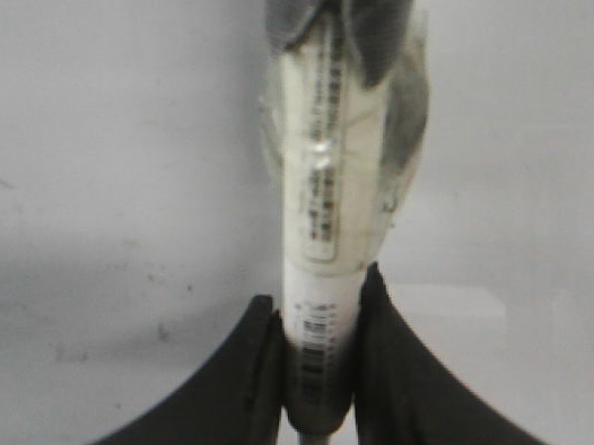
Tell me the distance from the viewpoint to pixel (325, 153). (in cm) Somewhere near 8.9 cm.
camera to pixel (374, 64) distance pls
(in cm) Maybe 8.1 cm.
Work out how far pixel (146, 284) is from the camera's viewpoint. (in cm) It's roughly 13.5 cm from the lens.
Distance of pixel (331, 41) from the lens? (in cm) 7.9 cm from the camera.
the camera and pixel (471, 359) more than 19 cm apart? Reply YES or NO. NO
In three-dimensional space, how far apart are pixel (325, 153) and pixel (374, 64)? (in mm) Approximately 16 mm.
